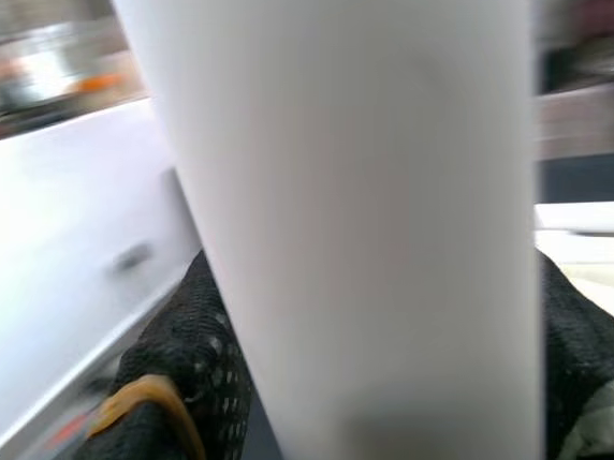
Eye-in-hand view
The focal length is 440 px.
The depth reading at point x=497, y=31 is 0.043 m.
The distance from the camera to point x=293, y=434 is 0.060 m.
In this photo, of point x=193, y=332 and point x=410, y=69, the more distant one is point x=193, y=332.
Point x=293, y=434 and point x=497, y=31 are 0.056 m apart.
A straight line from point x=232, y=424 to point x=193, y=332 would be 0.015 m long.
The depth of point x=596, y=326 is 0.060 m.
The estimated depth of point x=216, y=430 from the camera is 0.063 m.
